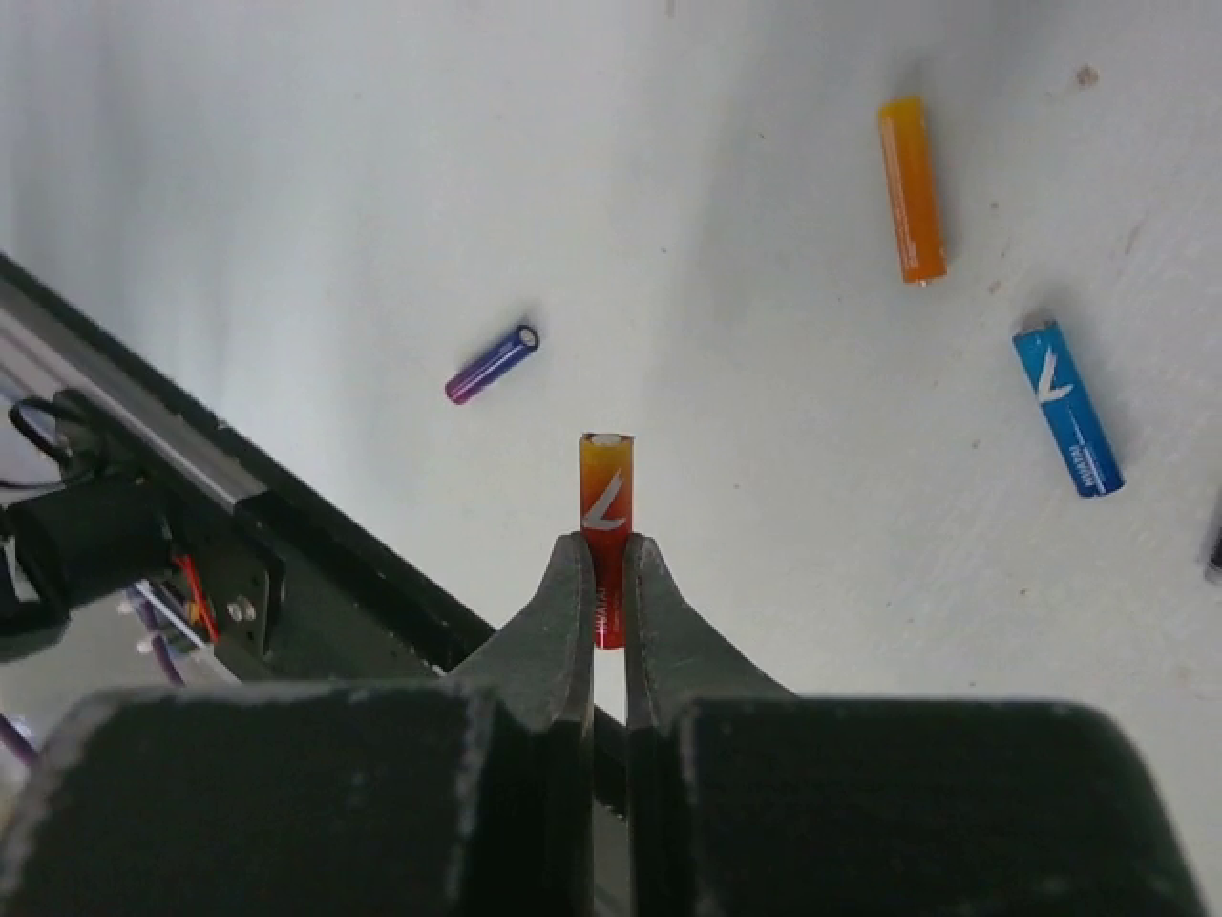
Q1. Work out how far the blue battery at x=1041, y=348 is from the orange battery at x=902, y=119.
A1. ~6.2 cm

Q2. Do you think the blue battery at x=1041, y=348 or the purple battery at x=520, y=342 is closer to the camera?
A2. the blue battery

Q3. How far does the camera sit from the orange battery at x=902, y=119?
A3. ~17.3 cm

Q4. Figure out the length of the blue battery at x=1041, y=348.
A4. ~4.2 cm

